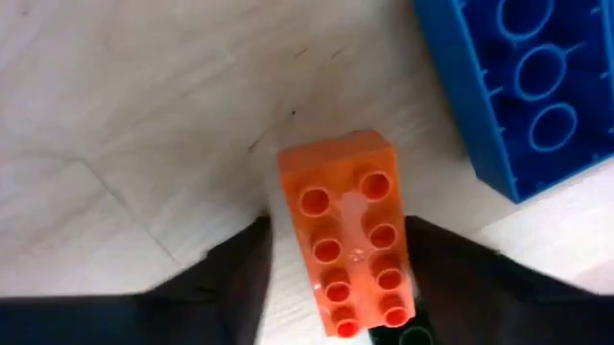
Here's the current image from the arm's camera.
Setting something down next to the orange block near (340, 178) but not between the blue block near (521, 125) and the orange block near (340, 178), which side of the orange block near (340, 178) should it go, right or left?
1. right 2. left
2. left
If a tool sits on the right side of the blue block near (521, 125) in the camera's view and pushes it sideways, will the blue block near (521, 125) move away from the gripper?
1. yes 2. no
2. no
